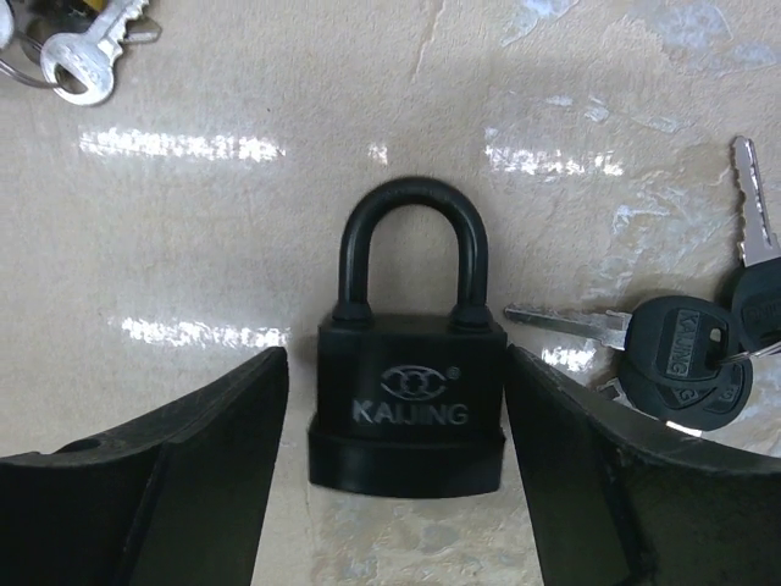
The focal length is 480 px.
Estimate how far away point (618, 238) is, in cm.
14.2
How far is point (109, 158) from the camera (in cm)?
14.7
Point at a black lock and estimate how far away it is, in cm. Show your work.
Position in the image: (405, 426)
Edges: (401, 497), (430, 179)
Size in pixels = √((430 - 401)² + (497 - 179)²) = 319 px
Actual size ≈ 8.9 cm
Depth = focal length · actual size / size in pixels = 480 · 8.9 / 319 = 13.4 cm
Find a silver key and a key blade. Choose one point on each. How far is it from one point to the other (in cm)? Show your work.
Silver key: pixel (760, 243), depth ≈ 13.8 cm
Key blade: pixel (605, 326), depth ≈ 14.3 cm
Gap across the image ≈ 5.0 cm
Depth gap = 14.3 - 13.8 = 0.5 cm
Total distance = √(gap across the image² + depth gap²) = √(5.0² + 0.5²) = 5.0 cm
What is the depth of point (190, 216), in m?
0.15
